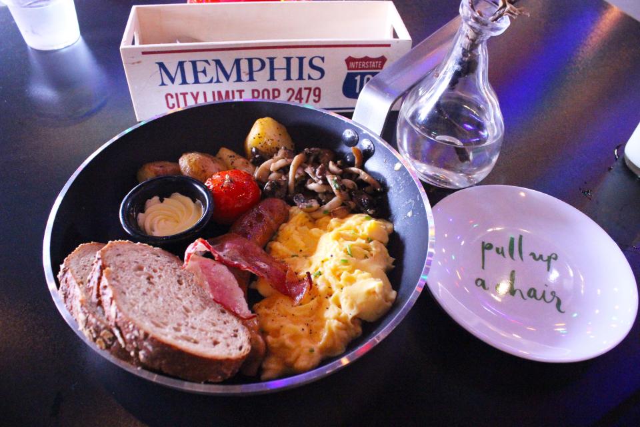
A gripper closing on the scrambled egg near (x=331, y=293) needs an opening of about 8.6 cm.
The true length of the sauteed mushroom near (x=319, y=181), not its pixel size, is 9.9 cm.
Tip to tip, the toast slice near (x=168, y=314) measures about 10.5 cm.
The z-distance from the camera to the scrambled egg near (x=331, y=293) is 38.5 cm.
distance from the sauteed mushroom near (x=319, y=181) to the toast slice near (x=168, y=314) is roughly 16.6 cm
